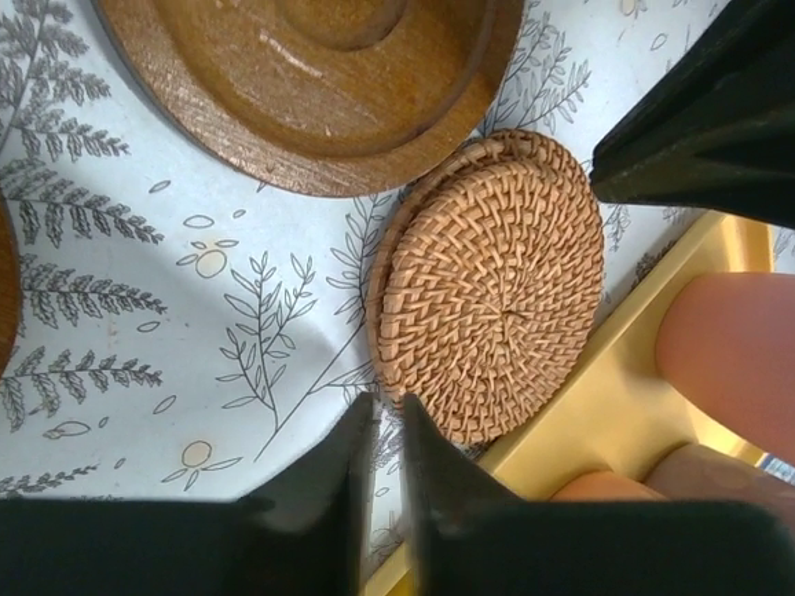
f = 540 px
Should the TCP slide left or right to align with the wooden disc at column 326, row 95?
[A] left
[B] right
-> [A] left
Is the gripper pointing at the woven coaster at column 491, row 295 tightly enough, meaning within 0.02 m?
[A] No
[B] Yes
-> [A] No
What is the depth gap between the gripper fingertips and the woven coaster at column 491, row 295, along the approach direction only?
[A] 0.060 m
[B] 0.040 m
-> [B] 0.040 m
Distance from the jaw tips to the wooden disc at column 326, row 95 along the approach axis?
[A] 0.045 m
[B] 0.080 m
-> [A] 0.045 m
